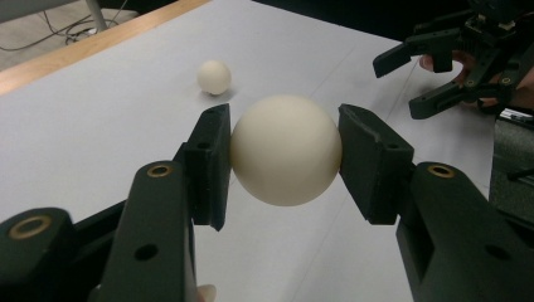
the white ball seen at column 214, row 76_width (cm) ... 3.9
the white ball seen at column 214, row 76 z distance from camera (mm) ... 306
